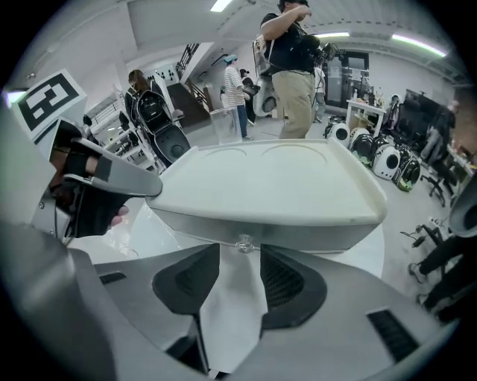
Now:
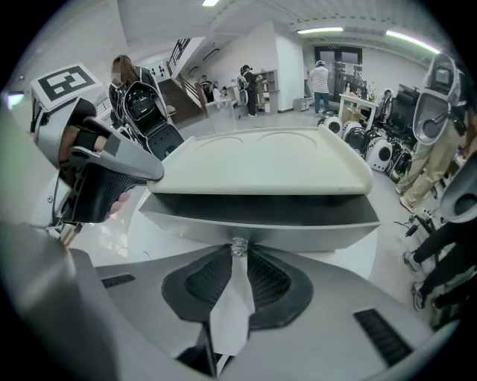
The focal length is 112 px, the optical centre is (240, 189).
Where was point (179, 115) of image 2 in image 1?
[187, 119]
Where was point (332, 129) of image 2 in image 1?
[339, 136]
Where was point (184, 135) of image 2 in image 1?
[190, 138]
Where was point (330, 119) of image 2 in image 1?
[337, 126]
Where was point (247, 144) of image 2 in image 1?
[252, 159]
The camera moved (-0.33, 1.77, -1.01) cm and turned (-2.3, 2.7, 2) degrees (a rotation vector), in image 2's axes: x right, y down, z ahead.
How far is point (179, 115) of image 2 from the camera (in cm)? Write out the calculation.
Same point in image 1: (187, 119)
Lens distortion: too large to triangulate
Depth ≈ 374.2 cm
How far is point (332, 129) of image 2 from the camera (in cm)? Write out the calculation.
Same point in image 1: (339, 136)
Lens distortion: too large to triangulate
Depth ≈ 135.6 cm
